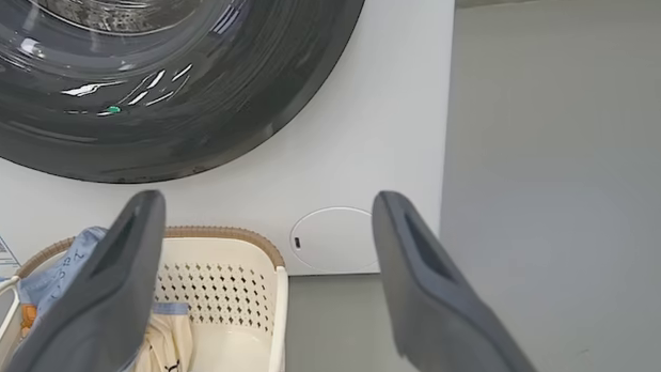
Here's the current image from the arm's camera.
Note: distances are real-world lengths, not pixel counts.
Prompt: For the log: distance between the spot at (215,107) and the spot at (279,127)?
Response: Just about 55 mm.

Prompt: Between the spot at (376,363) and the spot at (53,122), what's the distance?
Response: Close to 388 mm.

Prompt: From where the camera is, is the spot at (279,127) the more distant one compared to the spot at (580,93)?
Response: No

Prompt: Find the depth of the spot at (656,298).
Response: Roughly 598 mm.

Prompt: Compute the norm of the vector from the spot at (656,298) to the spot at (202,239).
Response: Best guess: 462 mm.

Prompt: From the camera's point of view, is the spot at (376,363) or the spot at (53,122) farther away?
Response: The spot at (376,363), I'd say.

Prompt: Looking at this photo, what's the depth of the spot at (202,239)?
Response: The camera is 532 mm from the spot at (202,239).

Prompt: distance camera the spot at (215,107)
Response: Close to 422 mm.

